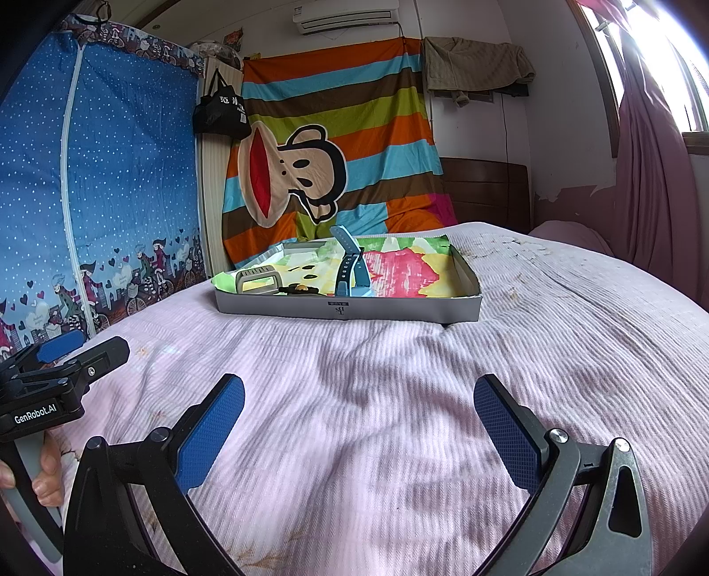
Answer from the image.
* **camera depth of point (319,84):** 139 centimetres
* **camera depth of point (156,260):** 86 centimetres
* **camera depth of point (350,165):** 150 centimetres
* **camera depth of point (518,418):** 7 centimetres
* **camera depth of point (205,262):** 131 centimetres
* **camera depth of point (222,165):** 132 centimetres
